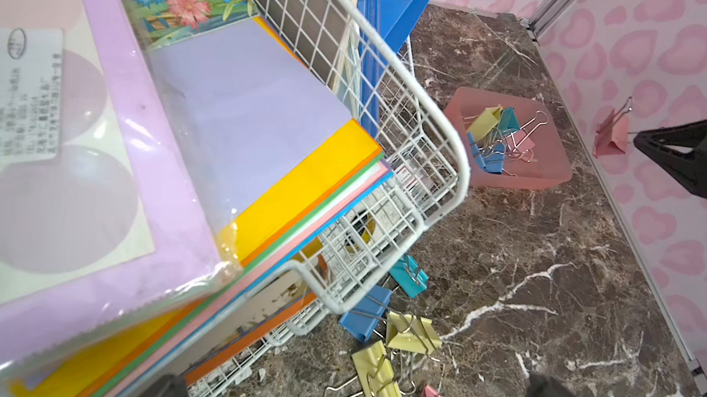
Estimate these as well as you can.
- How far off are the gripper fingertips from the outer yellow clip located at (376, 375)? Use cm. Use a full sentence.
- The gap between the jaw tips and the outer yellow clip located at (376, 375) is about 23.8 centimetres.
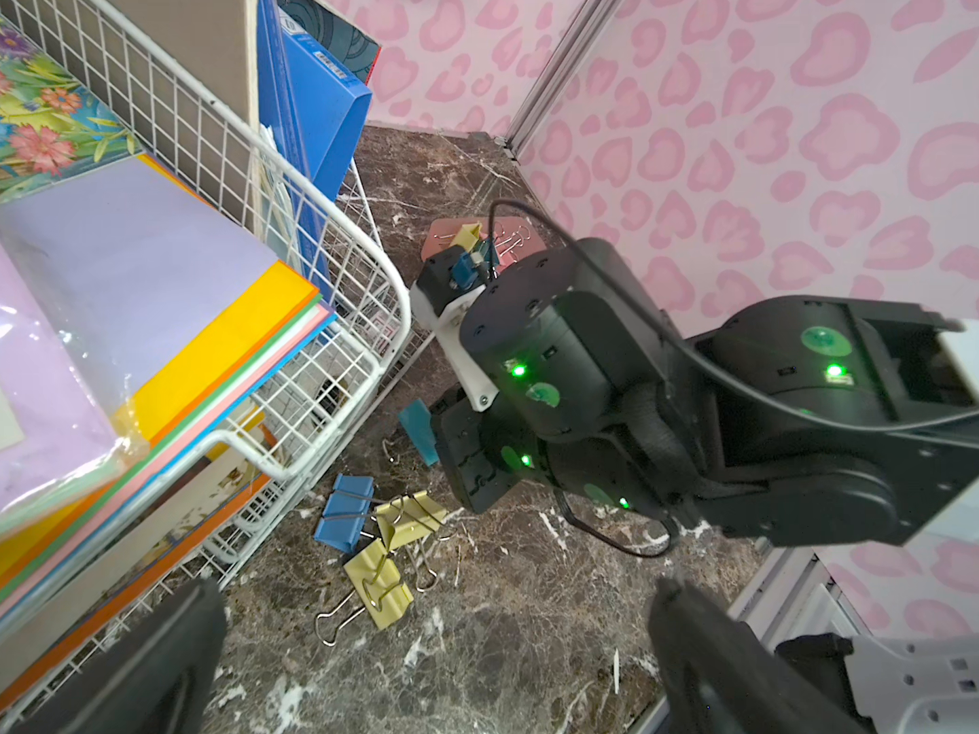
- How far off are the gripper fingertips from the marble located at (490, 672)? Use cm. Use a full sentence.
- The gap between the jaw tips and the marble located at (490, 672) is about 32.2 centimetres.
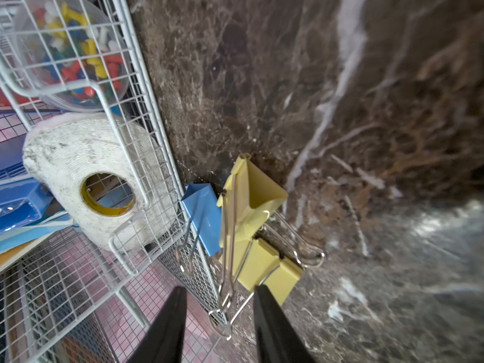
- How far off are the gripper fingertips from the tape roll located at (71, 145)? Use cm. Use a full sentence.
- The gap between the jaw tips and the tape roll located at (71, 145) is about 13.7 centimetres.
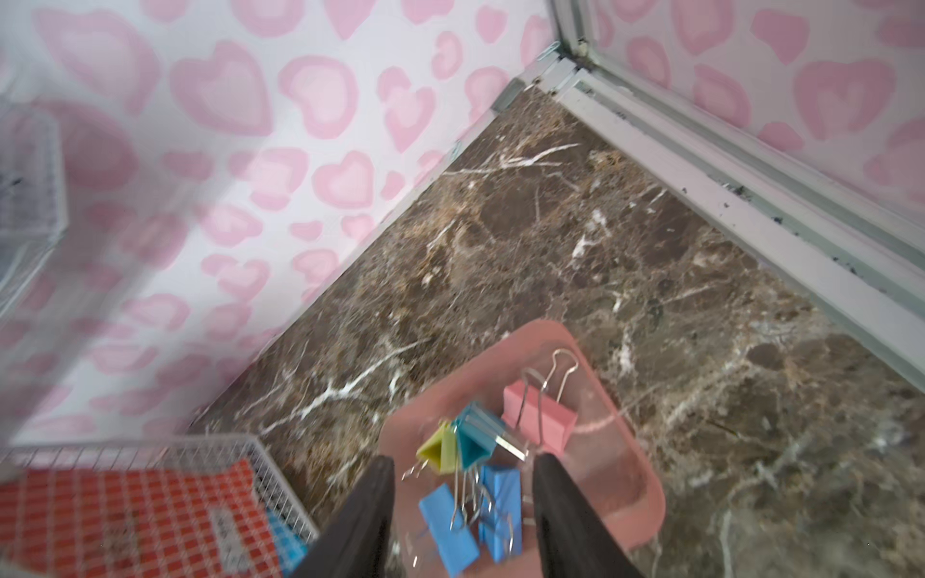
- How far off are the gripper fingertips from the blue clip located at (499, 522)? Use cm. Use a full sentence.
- The gap between the jaw tips and the blue clip located at (499, 522) is about 17.2 centimetres.
